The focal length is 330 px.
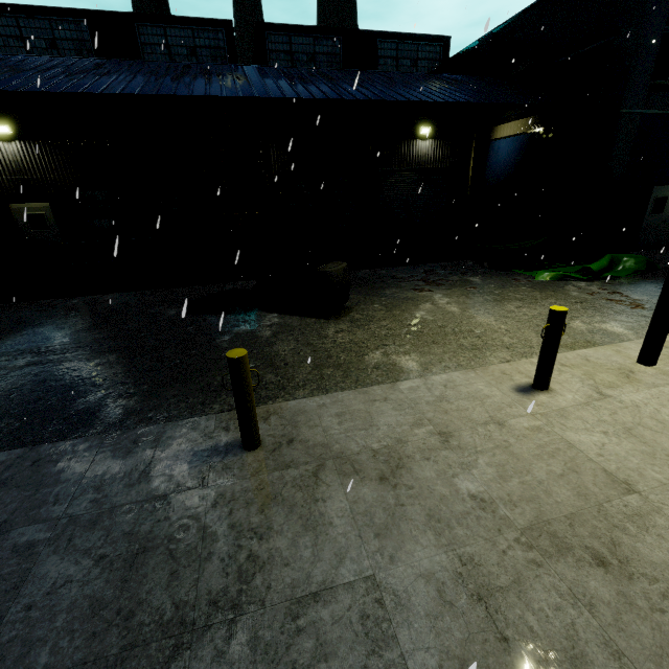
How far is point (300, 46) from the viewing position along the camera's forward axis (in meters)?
17.5

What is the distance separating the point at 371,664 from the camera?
6.73ft

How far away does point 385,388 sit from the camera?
4.92m

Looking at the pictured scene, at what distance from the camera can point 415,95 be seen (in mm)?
12164

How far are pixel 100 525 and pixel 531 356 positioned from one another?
6.47 m

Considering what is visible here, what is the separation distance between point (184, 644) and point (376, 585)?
1.33 metres

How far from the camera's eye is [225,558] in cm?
269

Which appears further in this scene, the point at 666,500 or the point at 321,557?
the point at 666,500

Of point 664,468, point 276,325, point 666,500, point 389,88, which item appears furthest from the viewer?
point 389,88

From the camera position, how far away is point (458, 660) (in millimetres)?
2057

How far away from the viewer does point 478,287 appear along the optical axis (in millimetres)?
10156

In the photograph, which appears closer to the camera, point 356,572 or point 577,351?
point 356,572

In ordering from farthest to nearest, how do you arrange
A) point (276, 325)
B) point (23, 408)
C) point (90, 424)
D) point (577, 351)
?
point (276, 325) > point (577, 351) > point (23, 408) > point (90, 424)

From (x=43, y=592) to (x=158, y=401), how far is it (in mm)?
2762

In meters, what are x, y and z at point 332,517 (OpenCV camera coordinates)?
(-0.01, 1.64, 2.99)

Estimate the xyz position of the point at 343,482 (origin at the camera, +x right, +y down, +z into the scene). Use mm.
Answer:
(89, 1481, 3350)

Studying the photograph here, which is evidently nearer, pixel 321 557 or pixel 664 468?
pixel 321 557

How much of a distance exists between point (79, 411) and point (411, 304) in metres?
7.29

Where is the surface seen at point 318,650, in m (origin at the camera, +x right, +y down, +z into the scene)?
(-0.10, 2.01, 2.12)

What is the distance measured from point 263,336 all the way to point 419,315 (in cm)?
375

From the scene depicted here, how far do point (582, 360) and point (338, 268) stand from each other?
16.5 feet

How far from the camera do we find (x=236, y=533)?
2883 mm

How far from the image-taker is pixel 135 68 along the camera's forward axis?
12406 mm
